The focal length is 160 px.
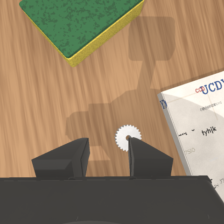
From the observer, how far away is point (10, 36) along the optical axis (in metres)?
0.193

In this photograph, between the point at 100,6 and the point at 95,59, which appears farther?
the point at 95,59

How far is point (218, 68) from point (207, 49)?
0.029 m

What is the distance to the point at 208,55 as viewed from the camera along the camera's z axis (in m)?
0.201

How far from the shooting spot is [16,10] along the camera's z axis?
0.645ft

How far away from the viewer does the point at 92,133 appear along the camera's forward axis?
186 mm

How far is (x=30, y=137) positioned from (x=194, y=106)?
19.3cm

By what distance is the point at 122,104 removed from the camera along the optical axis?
190 mm

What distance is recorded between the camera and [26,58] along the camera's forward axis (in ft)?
0.628

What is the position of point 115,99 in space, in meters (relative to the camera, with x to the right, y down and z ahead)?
(0.005, -0.016, 0.191)

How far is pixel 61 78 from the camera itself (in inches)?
7.51

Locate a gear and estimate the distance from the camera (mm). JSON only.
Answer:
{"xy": [123, 134], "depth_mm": 168}

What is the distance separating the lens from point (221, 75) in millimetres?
182

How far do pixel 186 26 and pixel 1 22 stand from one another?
0.761ft

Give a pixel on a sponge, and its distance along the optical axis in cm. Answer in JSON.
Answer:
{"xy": [79, 23], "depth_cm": 16.5}

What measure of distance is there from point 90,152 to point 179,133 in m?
0.105

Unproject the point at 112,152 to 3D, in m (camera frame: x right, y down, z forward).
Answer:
(0.001, 0.047, 0.184)
